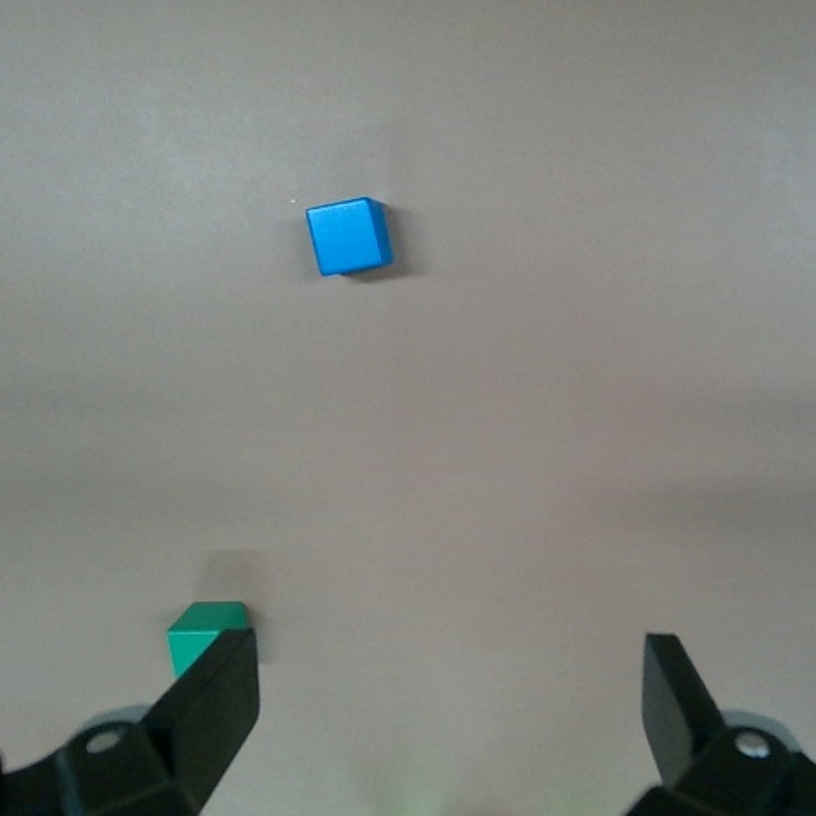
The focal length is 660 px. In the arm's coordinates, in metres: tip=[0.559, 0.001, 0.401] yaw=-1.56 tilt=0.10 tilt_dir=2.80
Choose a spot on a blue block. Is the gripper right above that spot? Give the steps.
Blue block: at (351, 238)
Going straight down, the gripper lands at: (498, 383)
Offset right in the picture ≈ -0.105 m
Offset up in the picture ≈ 0.119 m
Picture right, in the arm's axes = (cos(yaw), sin(yaw)) = (cos(-1.56), sin(-1.56)) = (0.011, -1.000)
Picture up, in the arm's axes = (-sin(yaw), cos(yaw)) = (1.000, 0.011)
Move = offset right · picture right + offset up · picture up = -0.105 · (0.011, -1.000) + 0.119 · (1.000, 0.011) = (0.118, 0.106) m
Goal = tip + move = (0.559, 0.001) + (0.118, 0.106) = (0.677, 0.107) m
Length of the move = √(0.118² + 0.106²) = 0.159 m
Lined up (within 0.02 m)? 0.159 ≥ 0.02, so no
